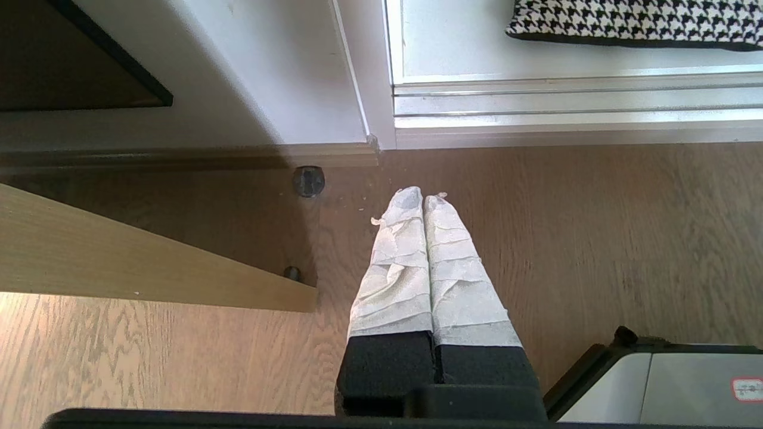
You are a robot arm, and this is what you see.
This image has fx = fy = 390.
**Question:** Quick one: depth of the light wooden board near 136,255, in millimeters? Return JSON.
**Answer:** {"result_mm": 237}

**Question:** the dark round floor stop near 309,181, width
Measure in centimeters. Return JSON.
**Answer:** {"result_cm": 6}

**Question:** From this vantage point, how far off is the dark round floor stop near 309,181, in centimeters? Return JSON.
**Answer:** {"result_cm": 75}

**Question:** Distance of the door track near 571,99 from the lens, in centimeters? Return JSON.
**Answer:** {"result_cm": 69}

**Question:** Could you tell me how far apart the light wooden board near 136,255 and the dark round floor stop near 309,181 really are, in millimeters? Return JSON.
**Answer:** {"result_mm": 522}

